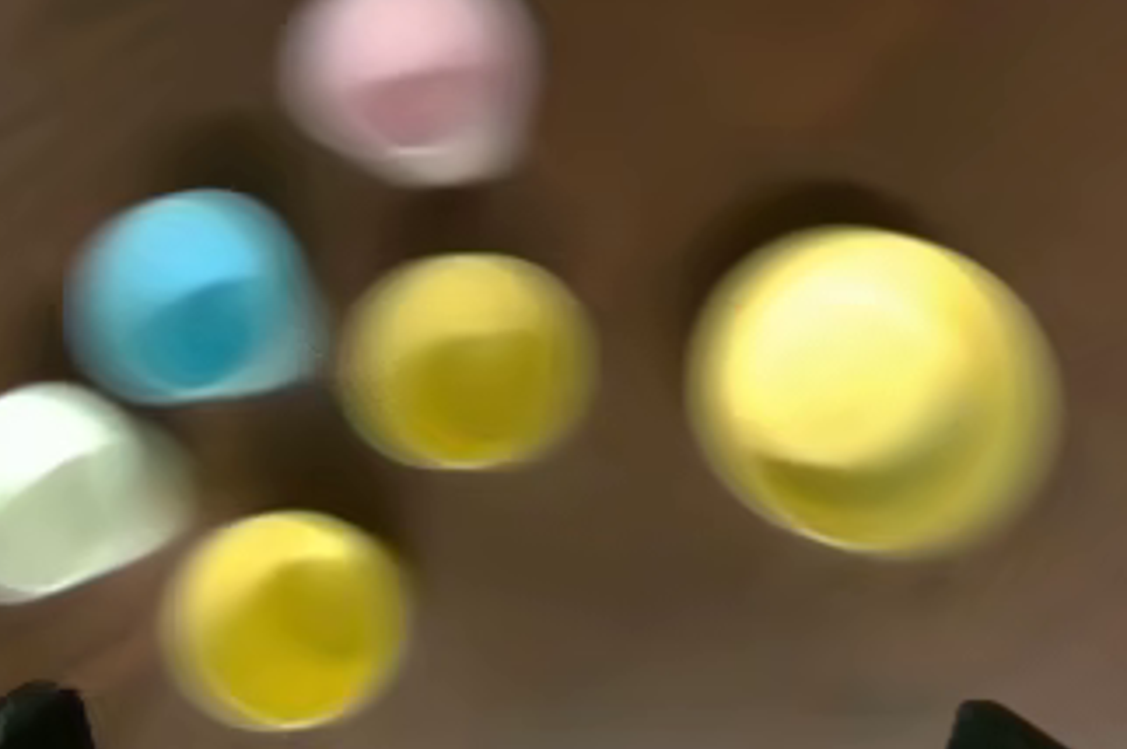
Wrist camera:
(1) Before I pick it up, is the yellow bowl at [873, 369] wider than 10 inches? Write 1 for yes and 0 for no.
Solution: 0
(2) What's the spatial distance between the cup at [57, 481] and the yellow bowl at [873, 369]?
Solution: About 13.2 inches
